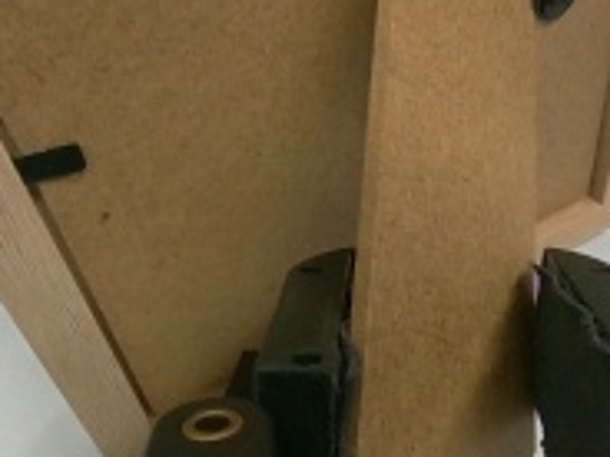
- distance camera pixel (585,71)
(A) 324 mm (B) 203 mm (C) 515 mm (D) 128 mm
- D
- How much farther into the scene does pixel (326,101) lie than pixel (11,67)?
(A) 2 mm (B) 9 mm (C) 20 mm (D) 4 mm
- C
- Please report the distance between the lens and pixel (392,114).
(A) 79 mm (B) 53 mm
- A
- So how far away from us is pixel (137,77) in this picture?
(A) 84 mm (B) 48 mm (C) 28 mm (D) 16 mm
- A
